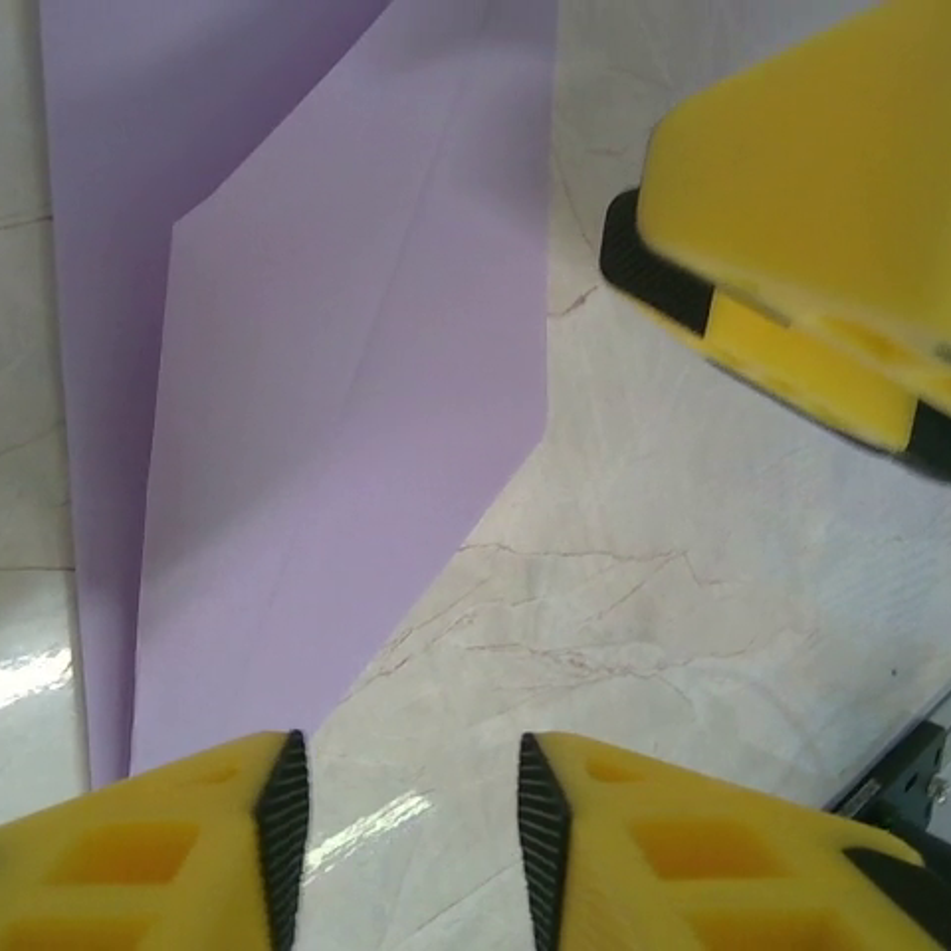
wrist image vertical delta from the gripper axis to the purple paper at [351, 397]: up by 0.9 inches
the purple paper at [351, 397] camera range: 5.5 inches
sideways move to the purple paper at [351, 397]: left by 0.4 inches
